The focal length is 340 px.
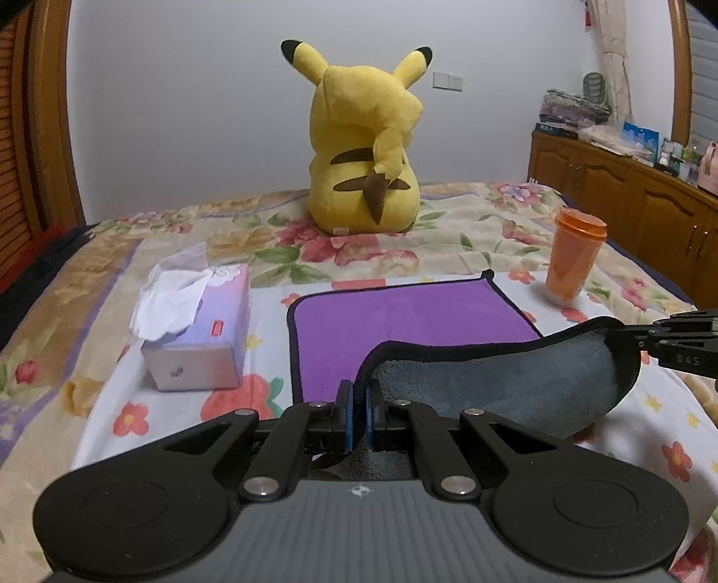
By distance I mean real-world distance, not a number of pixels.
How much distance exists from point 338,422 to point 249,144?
161.0 cm

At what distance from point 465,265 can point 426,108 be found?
1311 mm

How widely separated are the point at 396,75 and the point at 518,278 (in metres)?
0.535

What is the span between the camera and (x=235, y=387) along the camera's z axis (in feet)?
0.965

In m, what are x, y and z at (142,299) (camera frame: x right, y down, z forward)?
(-0.212, -0.010, 0.272)

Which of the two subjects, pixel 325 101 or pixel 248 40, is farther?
pixel 248 40

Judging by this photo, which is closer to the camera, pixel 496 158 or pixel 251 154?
pixel 251 154

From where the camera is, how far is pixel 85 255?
0.506 metres

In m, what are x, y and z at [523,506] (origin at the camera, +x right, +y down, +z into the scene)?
(0.030, 0.037, 0.050)

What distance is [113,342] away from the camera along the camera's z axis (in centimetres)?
34.8

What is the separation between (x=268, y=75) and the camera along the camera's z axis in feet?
3.969

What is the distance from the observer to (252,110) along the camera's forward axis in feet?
4.239

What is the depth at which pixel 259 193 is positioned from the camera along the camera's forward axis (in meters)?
1.523

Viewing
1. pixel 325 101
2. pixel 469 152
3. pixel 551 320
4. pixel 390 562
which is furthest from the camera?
pixel 469 152

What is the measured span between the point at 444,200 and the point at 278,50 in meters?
1.110

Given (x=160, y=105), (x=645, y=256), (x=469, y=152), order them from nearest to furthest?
1. (x=645, y=256)
2. (x=160, y=105)
3. (x=469, y=152)

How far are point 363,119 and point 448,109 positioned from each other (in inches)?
49.37

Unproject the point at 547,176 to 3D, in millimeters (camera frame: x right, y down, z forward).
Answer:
(1060, -773, 1593)

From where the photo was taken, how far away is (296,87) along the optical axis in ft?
4.177

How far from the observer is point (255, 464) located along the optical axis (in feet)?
0.216

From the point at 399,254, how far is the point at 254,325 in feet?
1.012

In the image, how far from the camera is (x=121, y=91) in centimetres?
102.1

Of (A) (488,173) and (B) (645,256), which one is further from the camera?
(A) (488,173)
